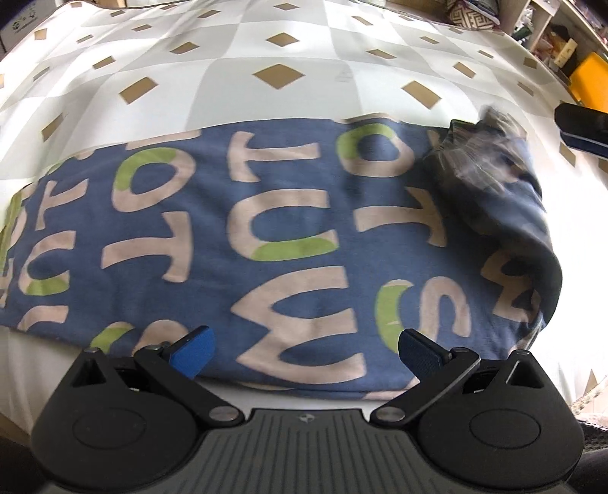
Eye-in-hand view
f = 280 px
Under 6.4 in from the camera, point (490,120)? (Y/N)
N

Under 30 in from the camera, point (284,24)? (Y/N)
Y

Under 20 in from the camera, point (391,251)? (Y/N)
Y

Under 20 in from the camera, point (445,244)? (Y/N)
Y

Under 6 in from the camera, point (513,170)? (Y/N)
N

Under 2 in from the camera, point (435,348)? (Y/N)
N

